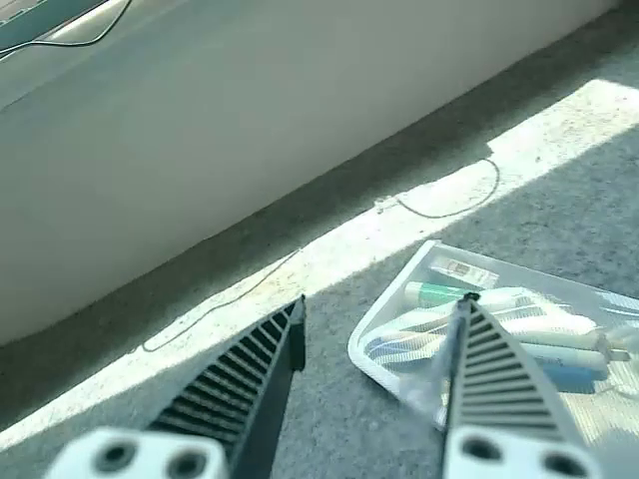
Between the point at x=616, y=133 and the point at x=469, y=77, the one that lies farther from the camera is the point at x=469, y=77.
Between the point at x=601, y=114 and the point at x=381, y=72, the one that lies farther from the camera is the point at x=381, y=72.
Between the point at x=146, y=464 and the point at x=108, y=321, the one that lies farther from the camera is the point at x=108, y=321.
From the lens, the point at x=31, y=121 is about 0.45 m away.
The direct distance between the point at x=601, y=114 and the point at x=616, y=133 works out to 0.04 m.
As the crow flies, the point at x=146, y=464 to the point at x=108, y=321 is 0.51 m.
